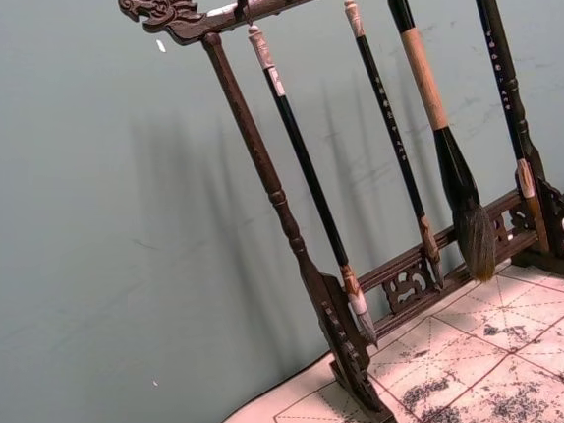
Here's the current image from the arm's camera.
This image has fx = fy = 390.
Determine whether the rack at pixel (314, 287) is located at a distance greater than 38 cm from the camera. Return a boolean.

False

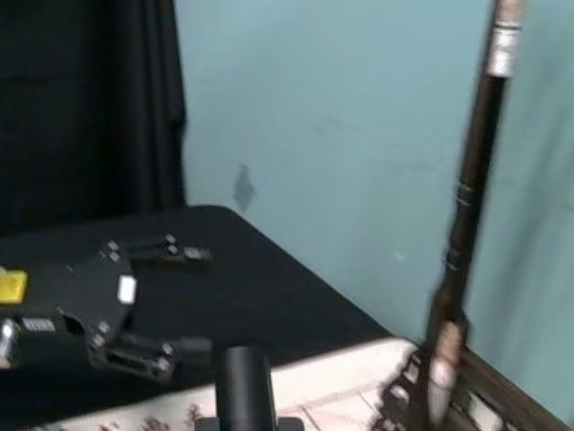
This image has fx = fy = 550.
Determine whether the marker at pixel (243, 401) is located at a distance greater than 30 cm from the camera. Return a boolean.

False

